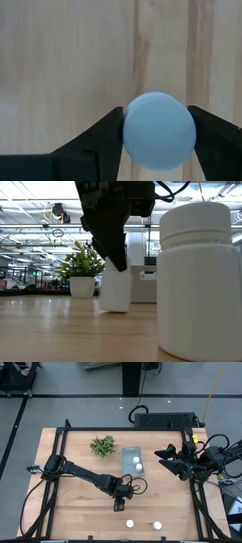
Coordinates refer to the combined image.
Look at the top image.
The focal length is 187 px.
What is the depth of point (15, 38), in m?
0.148
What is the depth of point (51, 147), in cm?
15.3
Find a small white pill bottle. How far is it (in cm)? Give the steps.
Pixel: (159, 130)
Opposite edges: (123, 131), (195, 131)
Size in the image = 195 - 123 = 72 px
Actual size: about 3.4 cm
Depth = focal length * actual size / size in the image = 187 * 3.4 / 72 = 8.8 cm
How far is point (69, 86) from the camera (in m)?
0.153
